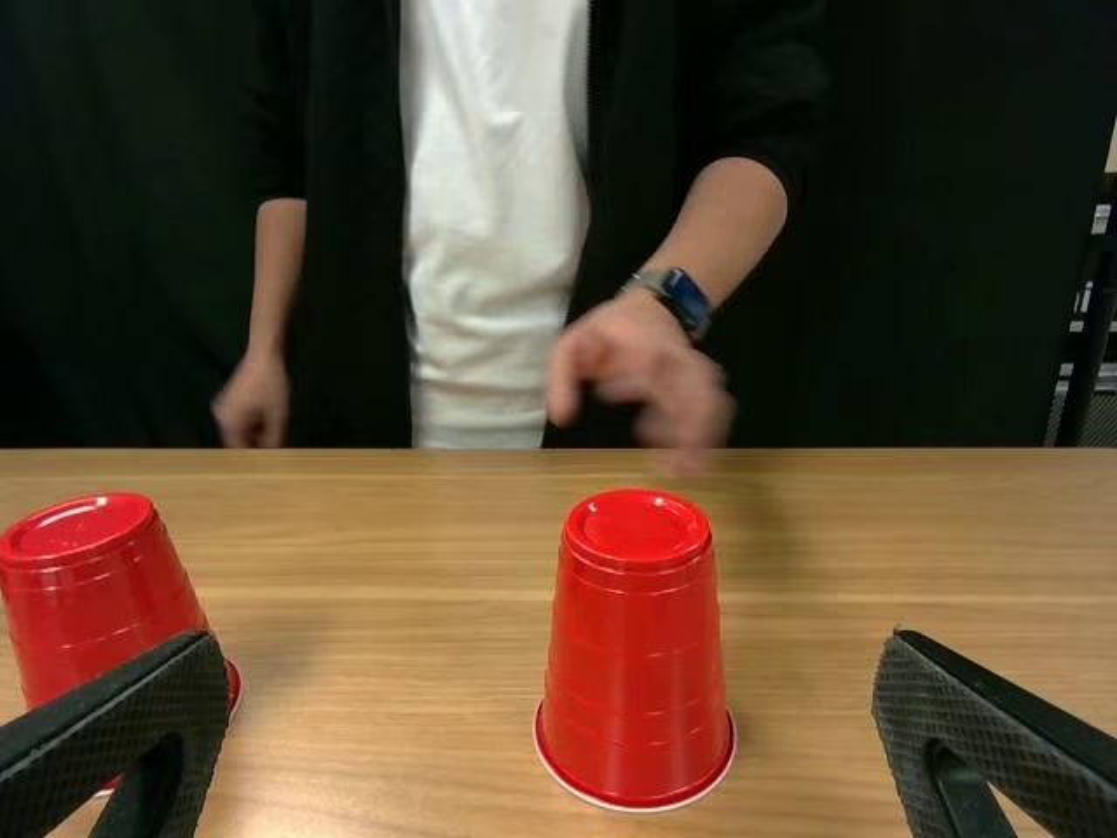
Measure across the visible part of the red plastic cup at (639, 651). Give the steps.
Physical size ≈ 7.2 cm
Endpoints: (550, 651), (719, 651)
Size in the image = 719 - 550 = 169 px
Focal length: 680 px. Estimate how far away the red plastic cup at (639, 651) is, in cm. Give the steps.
Distance = focal length · physical size / size in the image = 680 · 7.2 / 169 = 29.0 cm
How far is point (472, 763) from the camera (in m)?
0.31
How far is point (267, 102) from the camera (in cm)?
65.1
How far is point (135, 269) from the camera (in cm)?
78.1
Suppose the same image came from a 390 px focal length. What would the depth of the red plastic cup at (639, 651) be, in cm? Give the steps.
Distance = focal length · physical size / size in the image = 390 · 7.2 / 169 = 16.6 cm
